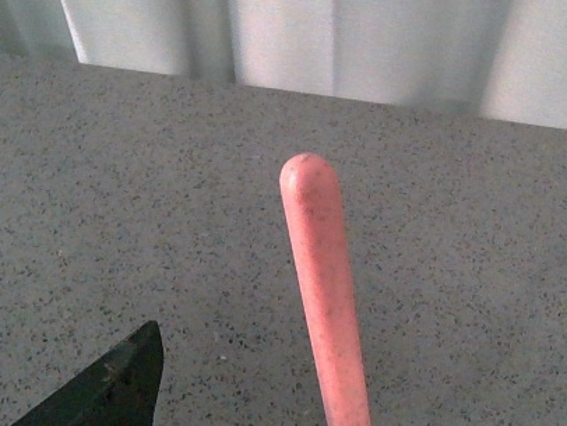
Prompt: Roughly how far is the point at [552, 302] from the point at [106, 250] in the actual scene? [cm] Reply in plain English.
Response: The distance of the point at [552, 302] from the point at [106, 250] is about 25.4 centimetres.

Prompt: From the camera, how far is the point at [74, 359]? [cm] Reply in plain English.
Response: As far as I can tell, the point at [74, 359] is 28.3 centimetres from the camera.

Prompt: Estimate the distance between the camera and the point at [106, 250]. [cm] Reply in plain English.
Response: The z-distance from the camera to the point at [106, 250] is 32.7 centimetres.

